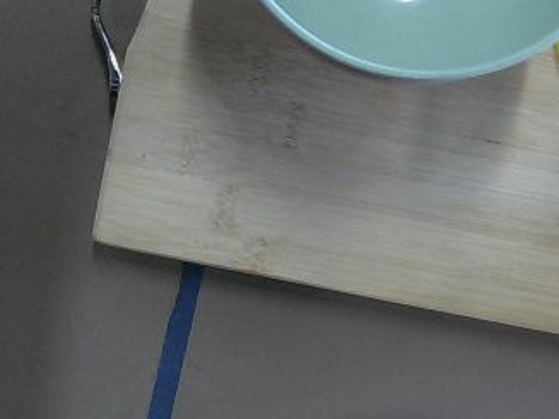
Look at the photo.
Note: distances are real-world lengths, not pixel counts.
**Question:** need distance the spot at [111, 2] to the spot at [11, 41]
**Answer:** 4.4 centimetres

**Question:** What's the camera's distance to the spot at [341, 342]?
**Answer:** 33.9 centimetres

**Question:** Along the optical axis, what's the offset from the spot at [363, 50] to the spot at [0, 240]?
**Answer:** 6.1 centimetres

**Question:** Along the viewing direction, how far away is the spot at [311, 125]?
**Answer:** 32.3 centimetres

**Question:** Please report the distance between the lens and the spot at [11, 41].
**Answer:** 31.5 centimetres

**Question:** Now find how far the spot at [341, 342] is from the spot at [363, 50].
**Answer:** 13.4 centimetres

